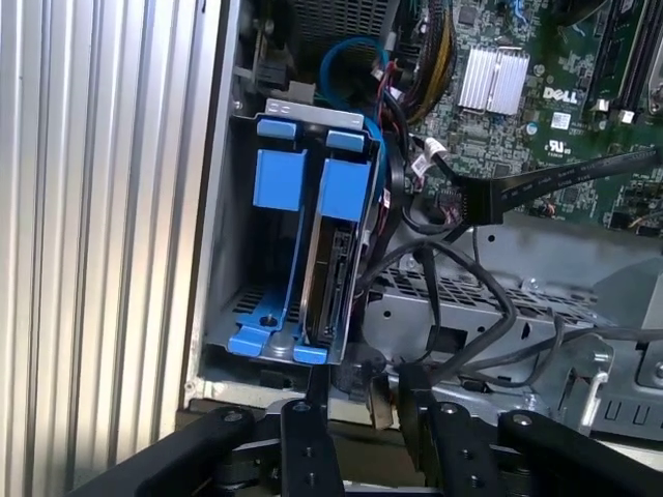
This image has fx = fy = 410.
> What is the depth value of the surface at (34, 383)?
Roughly 374mm.
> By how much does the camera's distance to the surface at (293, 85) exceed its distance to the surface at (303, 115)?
Roughly 46mm.
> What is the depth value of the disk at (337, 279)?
Roughly 200mm.
